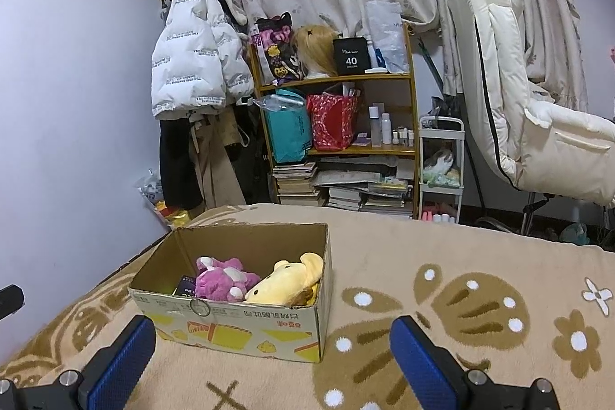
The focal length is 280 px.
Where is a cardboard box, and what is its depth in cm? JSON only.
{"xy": [237, 328], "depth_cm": 30.5}
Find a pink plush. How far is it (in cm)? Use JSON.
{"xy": [219, 281], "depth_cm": 32.8}
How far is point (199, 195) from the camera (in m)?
1.332
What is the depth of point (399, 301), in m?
0.371
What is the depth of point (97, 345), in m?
0.377
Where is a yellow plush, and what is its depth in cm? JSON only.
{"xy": [290, 285], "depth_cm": 30.2}
